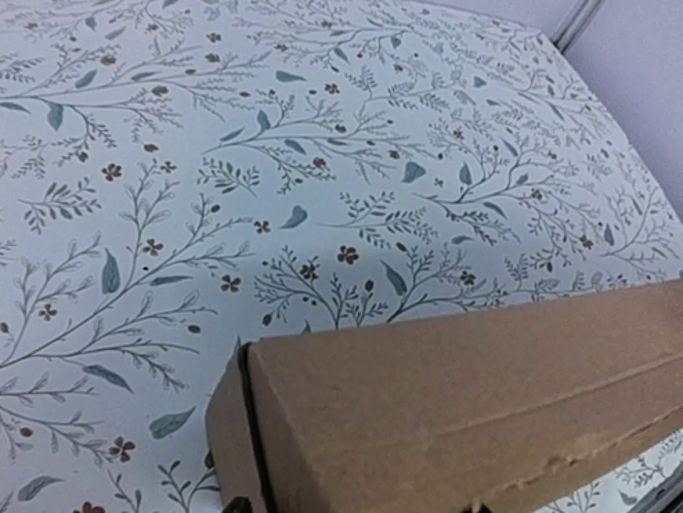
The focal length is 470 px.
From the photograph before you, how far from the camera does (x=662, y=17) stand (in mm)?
588

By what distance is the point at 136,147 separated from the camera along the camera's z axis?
35.8 cm

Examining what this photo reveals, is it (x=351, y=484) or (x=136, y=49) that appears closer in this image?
(x=351, y=484)

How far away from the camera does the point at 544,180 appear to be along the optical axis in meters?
0.495

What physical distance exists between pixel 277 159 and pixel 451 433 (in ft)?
1.101

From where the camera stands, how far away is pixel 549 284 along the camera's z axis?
16.20 inches

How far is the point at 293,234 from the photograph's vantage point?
1.169 feet

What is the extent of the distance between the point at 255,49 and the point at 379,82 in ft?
0.458

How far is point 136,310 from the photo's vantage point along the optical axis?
0.949 feet

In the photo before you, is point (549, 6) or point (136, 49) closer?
point (136, 49)

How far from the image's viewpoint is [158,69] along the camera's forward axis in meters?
0.412

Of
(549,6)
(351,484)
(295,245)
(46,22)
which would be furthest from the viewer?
(549,6)

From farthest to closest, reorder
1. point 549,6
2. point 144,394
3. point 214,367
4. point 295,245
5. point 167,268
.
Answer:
1. point 549,6
2. point 295,245
3. point 167,268
4. point 214,367
5. point 144,394

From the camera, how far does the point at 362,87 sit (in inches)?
18.96

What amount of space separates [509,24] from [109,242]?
2.391 feet

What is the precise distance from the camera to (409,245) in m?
0.384

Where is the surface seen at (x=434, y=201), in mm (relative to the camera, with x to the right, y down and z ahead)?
(84, -50, 420)

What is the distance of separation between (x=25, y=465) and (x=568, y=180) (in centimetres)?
58.4

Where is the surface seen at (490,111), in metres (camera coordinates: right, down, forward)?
(0.178, -0.177, 0.535)

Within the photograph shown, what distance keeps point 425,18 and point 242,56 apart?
311 millimetres

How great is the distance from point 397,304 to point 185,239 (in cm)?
16.3

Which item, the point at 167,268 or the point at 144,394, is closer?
the point at 144,394

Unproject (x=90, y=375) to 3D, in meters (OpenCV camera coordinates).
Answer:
(-0.156, 0.072, 0.258)
